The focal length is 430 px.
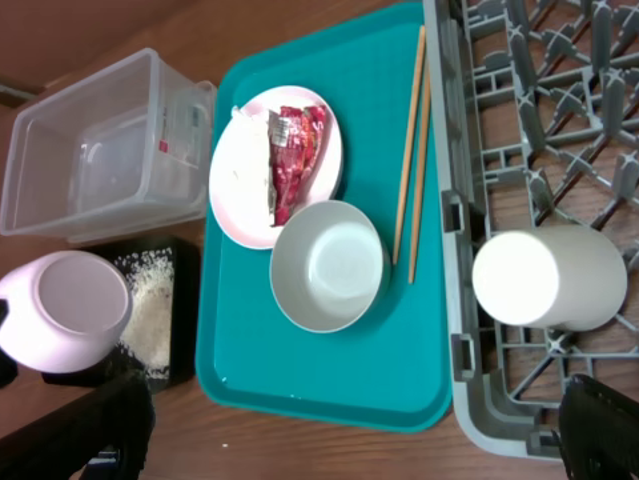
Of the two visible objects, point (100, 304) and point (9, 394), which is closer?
point (100, 304)

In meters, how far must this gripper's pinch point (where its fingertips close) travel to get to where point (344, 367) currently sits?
0.335

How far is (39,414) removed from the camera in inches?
27.48

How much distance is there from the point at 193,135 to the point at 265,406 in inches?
12.70

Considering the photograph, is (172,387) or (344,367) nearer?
(344,367)

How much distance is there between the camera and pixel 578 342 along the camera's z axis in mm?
305

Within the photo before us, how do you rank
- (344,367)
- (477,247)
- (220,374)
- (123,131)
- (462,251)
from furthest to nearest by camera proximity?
(123,131)
(220,374)
(344,367)
(477,247)
(462,251)

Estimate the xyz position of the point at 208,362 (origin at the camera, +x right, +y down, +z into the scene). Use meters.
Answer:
(-0.127, 0.141, 0.510)

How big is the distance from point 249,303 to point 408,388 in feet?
0.673

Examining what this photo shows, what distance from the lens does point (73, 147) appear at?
2.365 ft

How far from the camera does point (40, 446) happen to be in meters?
0.067

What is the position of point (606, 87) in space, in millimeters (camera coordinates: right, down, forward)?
(177, -94, 250)

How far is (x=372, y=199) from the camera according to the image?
16.86 inches

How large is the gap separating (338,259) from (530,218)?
0.183m

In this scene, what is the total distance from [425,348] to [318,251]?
0.143m

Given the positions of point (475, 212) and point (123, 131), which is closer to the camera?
point (475, 212)

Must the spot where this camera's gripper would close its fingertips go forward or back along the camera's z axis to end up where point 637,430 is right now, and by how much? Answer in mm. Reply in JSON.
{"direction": "back", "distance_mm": 28}

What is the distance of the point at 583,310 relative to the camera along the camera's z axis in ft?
0.819

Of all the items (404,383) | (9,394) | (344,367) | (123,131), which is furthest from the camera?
(9,394)

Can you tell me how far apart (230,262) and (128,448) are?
1.435 feet

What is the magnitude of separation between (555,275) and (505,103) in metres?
0.203

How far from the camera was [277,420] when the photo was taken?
45.5 centimetres

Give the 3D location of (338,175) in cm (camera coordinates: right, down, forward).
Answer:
(2.0, -6.5, 43.5)

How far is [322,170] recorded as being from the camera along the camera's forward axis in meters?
0.457

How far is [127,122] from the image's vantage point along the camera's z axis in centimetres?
66.9

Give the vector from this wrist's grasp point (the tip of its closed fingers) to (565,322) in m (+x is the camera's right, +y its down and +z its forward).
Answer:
(0.142, 0.015, 0.157)

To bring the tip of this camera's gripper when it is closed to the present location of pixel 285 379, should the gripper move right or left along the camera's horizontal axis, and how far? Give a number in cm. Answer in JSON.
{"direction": "left", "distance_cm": 4.2}
